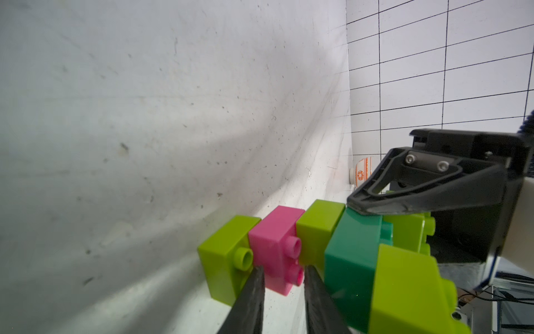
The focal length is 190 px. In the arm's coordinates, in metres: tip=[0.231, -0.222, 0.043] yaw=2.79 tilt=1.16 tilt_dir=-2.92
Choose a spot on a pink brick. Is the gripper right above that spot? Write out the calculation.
Pink brick: pixel (274, 240)
Spot straight below the gripper: (273, 273)
Gap right in the image ≈ -0.007 m
Gap up in the image ≈ 0.018 m
Image right, in the arm's axes = (cos(yaw), sin(yaw)) = (cos(2.79), sin(2.79)) = (-0.939, 0.344)
Image up, in the arm's axes = (-sin(yaw), cos(yaw)) = (-0.344, -0.939)
Move = gap right * image right + gap up * image up = -0.007 * (-0.939, 0.344) + 0.018 * (-0.344, -0.939) = (0.000, -0.019) m
Goal = tip + move = (0.231, -0.222) + (0.000, -0.019) = (0.231, -0.241) m
Distance to move = sqrt(0.000^2 + (-0.019)^2) = 0.019 m
Lined up (within 0.02 m)? 0.019 < 0.02, so yes
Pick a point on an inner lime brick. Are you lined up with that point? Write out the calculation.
Inner lime brick: pixel (317, 225)
Spot straight below the gripper: (273, 273)
Gap right in the image ≈ 0.011 m
Gap up in the image ≈ 0.022 m
Image right, in the arm's axes = (cos(yaw), sin(yaw)) = (cos(2.79), sin(2.79)) = (-0.939, 0.344)
Image up, in the arm's axes = (-sin(yaw), cos(yaw)) = (-0.344, -0.939)
Move = gap right * image right + gap up * image up = 0.011 * (-0.939, 0.344) + 0.022 * (-0.344, -0.939) = (-0.018, -0.017) m
Goal = tip + move = (0.231, -0.222) + (-0.018, -0.017) = (0.213, -0.239) m
Distance to move = sqrt((-0.018)^2 + (-0.017)^2) = 0.025 m
Lined up (within 0.02 m)? 0.025 >= 0.02, so no
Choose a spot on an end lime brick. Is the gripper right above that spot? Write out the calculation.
End lime brick: pixel (225, 260)
Spot straight below the gripper: (273, 273)
Gap right in the image ≈ -0.021 m
Gap up in the image ≈ 0.011 m
Image right, in the arm's axes = (cos(yaw), sin(yaw)) = (cos(2.79), sin(2.79)) = (-0.939, 0.344)
Image up, in the arm's axes = (-sin(yaw), cos(yaw)) = (-0.344, -0.939)
Move = gap right * image right + gap up * image up = -0.021 * (-0.939, 0.344) + 0.011 * (-0.344, -0.939) = (0.016, -0.018) m
Goal = tip + move = (0.231, -0.222) + (0.016, -0.018) = (0.247, -0.240) m
Distance to move = sqrt(0.016^2 + (-0.018)^2) = 0.024 m
Lined up (within 0.02 m)? 0.024 >= 0.02, so no
